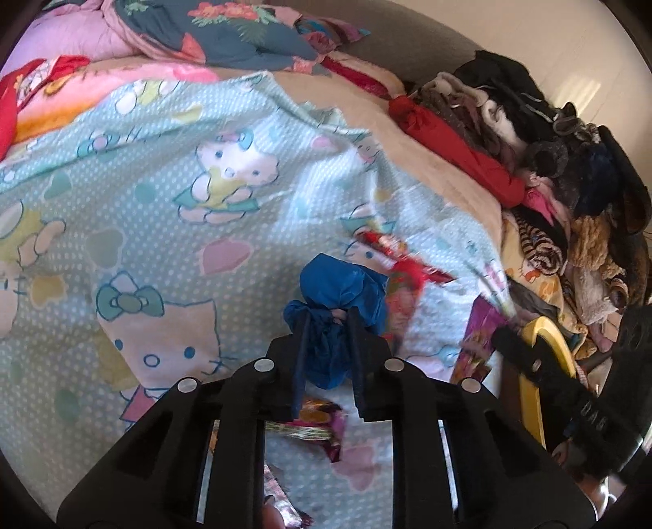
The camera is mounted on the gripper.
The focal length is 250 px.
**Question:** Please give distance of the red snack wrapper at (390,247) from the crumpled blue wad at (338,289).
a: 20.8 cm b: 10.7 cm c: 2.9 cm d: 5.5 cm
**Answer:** b

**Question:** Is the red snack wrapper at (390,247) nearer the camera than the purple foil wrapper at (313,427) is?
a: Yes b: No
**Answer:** b

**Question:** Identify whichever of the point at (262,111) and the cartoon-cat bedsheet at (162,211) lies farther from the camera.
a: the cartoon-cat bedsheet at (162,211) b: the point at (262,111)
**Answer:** b

